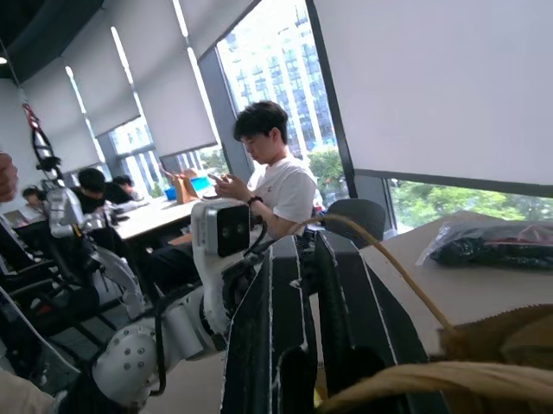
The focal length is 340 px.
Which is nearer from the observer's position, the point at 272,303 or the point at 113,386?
the point at 272,303

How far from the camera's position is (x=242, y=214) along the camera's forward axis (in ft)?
1.020

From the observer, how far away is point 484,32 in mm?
775

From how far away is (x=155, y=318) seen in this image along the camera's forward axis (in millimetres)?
309

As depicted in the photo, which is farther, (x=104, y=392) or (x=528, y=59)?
(x=528, y=59)

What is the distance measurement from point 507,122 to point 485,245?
40.7 cm

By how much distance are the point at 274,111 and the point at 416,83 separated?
47.3 cm

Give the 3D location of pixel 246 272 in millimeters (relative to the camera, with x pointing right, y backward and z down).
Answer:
(-21, -285, 55)

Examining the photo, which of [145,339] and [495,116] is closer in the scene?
[145,339]

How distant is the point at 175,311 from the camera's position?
12.40 inches

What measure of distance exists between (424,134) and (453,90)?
0.170 meters

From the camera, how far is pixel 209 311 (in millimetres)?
295

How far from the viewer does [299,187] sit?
1163 millimetres

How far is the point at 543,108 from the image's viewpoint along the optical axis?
71.8 cm

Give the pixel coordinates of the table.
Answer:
(397,297)

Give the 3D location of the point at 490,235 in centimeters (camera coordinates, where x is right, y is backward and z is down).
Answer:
(37.6, -58.1, 4.9)

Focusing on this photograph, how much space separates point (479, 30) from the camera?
784 millimetres

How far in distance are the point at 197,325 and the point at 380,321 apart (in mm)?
276
